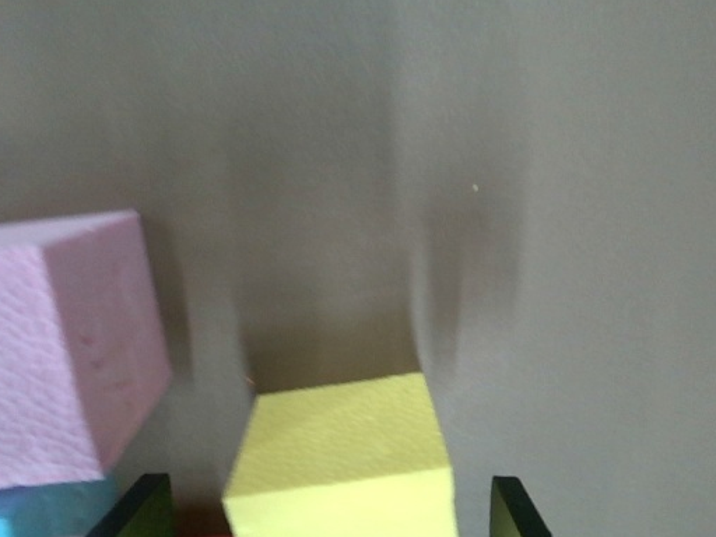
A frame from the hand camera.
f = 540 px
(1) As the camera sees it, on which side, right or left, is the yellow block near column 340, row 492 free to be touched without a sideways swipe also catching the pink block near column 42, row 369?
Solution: Right
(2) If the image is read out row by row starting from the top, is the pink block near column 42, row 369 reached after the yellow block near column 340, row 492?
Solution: No
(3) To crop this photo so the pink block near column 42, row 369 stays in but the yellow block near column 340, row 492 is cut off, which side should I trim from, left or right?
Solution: Right
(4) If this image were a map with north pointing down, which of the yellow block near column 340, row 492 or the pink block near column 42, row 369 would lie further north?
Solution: The yellow block
